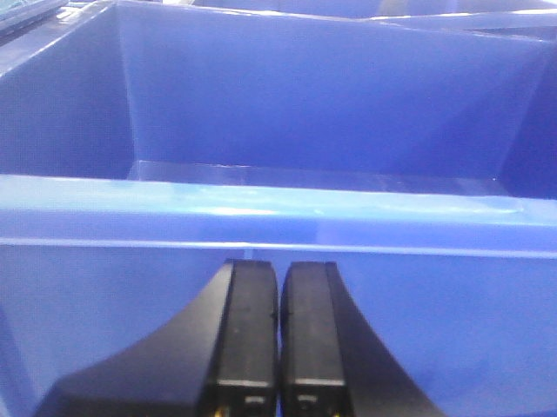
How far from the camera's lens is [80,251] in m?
0.157

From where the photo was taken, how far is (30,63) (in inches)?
9.68

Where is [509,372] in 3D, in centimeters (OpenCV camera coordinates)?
(12.4, 9.4, 22.2)

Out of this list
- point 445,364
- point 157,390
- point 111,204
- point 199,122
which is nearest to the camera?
point 157,390

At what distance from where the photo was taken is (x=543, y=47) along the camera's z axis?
1.487 feet

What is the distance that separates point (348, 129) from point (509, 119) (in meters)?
0.184

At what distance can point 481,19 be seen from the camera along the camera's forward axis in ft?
1.524

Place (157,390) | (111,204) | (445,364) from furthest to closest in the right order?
1. (445,364)
2. (111,204)
3. (157,390)

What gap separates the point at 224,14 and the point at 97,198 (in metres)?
0.302

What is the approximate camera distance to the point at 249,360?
0.269 feet

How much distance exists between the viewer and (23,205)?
0.150 metres

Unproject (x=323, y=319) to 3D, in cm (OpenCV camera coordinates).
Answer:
(1.2, 2.8, 9.2)

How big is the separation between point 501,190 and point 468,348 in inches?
14.28

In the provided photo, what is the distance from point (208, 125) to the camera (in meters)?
0.457

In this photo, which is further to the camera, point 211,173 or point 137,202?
point 211,173

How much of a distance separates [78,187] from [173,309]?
0.063 meters

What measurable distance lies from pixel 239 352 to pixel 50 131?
24.2 centimetres

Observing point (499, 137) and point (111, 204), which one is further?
point (499, 137)

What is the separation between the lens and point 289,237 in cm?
15.7

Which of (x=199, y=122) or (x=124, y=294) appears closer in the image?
(x=124, y=294)

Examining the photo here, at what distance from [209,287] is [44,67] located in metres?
0.217

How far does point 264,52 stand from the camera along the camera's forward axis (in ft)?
1.379

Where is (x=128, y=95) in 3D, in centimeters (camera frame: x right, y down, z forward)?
(-13.7, -9.2, 42.3)
